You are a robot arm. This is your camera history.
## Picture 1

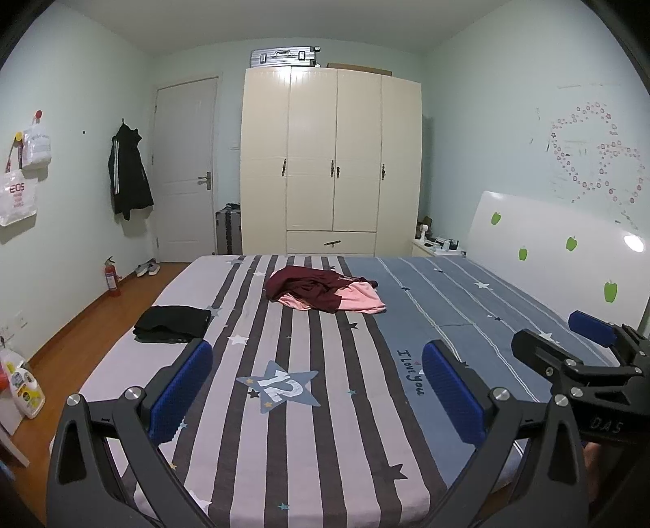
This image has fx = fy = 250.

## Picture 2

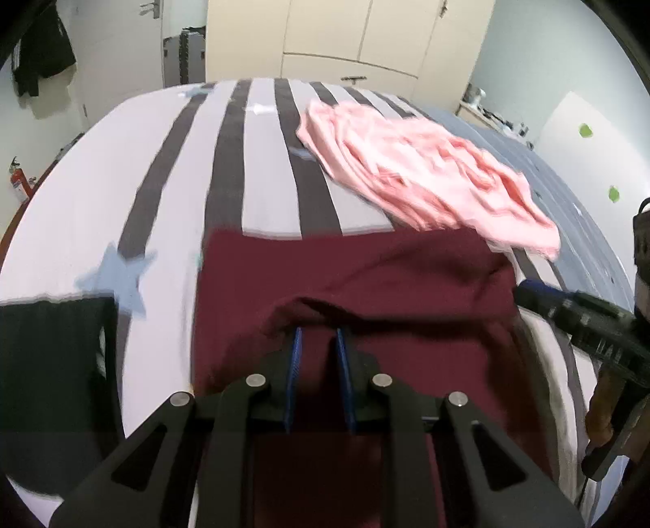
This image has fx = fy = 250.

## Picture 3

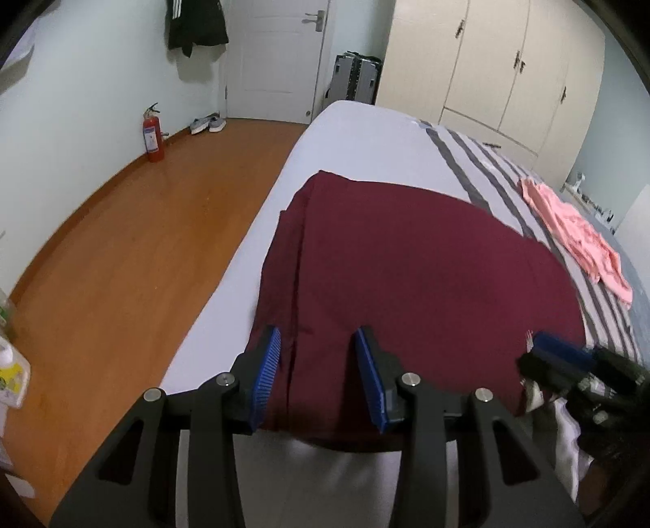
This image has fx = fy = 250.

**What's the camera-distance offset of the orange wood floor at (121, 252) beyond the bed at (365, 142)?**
Roughly 32 centimeters

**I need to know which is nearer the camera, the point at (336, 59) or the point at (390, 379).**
The point at (390, 379)

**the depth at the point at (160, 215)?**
Roughly 92 centimeters

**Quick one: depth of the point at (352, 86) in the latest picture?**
Roughly 121 centimeters

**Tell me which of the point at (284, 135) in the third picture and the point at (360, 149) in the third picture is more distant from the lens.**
The point at (284, 135) in the third picture

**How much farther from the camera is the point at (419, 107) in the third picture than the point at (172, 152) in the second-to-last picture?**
83 centimeters

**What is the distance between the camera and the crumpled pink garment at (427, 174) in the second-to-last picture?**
Roughly 30 centimeters

